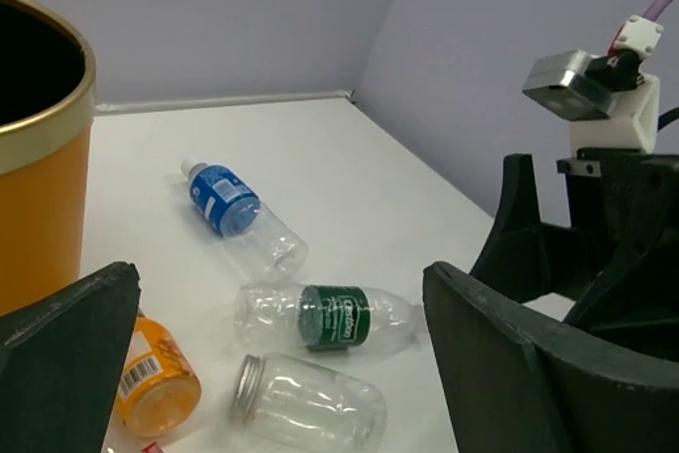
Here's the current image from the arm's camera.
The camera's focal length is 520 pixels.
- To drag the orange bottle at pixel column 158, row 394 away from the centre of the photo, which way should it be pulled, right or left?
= left
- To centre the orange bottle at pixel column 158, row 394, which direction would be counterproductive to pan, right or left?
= right
